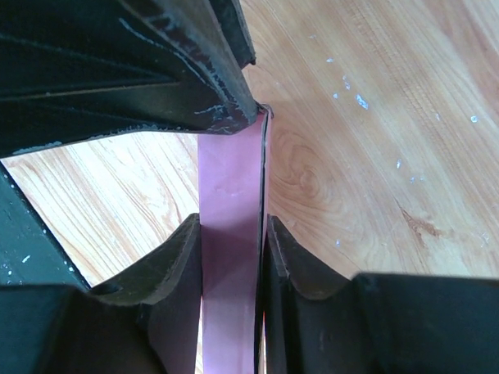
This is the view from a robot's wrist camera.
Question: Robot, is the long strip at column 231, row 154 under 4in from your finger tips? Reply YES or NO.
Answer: YES

